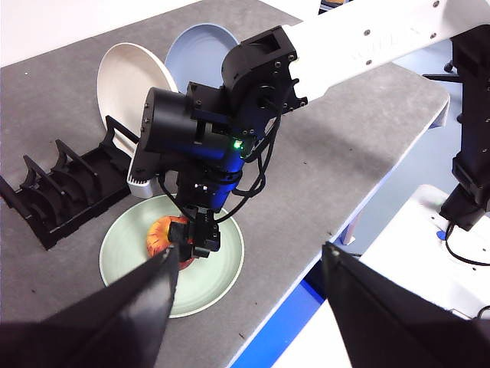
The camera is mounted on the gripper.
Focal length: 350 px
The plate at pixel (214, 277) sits 38.5 centimeters from the gripper's fingertips.
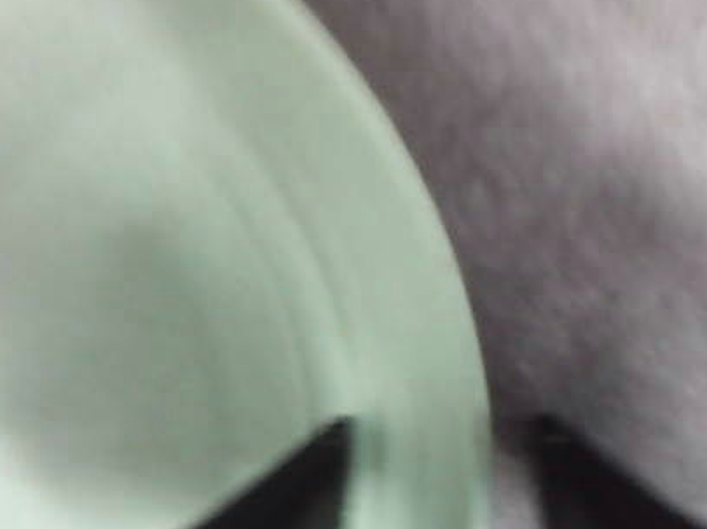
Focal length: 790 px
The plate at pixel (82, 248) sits 7.3 centimeters from the gripper's fingertips.
